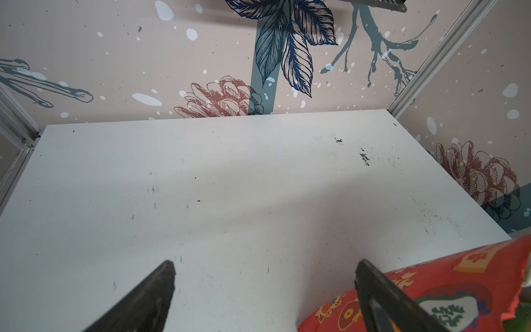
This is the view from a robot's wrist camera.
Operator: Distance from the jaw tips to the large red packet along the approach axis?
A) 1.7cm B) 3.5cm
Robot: B)
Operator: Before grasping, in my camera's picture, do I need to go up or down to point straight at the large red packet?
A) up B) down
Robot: B)
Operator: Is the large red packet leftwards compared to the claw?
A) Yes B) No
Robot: B)
